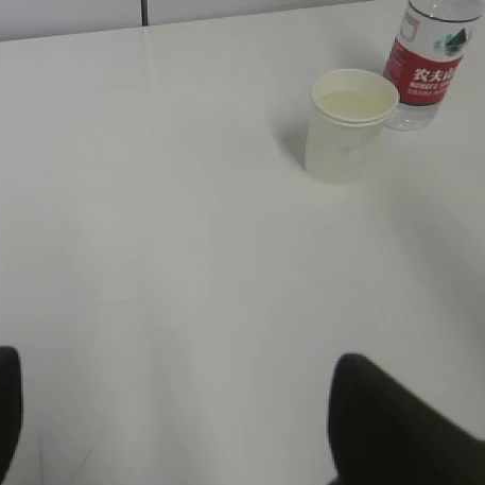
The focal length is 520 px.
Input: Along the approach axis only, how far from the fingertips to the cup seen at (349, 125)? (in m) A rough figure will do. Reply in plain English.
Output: 0.32 meters.
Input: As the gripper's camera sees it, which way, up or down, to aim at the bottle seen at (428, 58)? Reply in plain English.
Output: Move up in the image.
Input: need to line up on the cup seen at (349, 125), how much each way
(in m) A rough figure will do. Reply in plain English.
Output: I'd say 0.14 meters to the right and 0.01 meters up.
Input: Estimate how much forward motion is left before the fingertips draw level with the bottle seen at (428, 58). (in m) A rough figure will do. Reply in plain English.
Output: Roughly 0.38 meters ahead of the tips.
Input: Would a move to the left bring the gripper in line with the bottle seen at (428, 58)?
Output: No.
